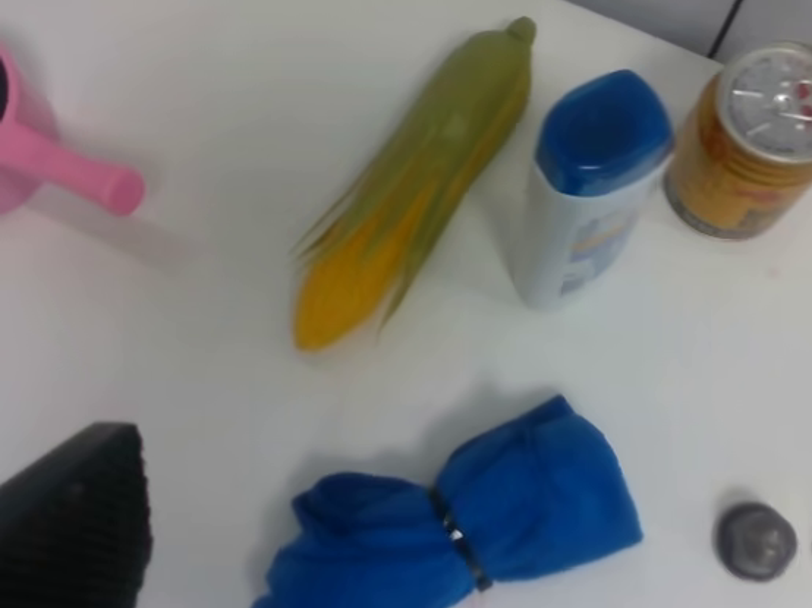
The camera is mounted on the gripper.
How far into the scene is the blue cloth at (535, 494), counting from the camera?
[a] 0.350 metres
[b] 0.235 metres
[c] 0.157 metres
[a] 0.350 metres
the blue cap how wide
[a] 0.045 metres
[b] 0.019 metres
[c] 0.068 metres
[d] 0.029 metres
[a] 0.045 metres
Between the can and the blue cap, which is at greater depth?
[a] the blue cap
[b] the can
[b] the can
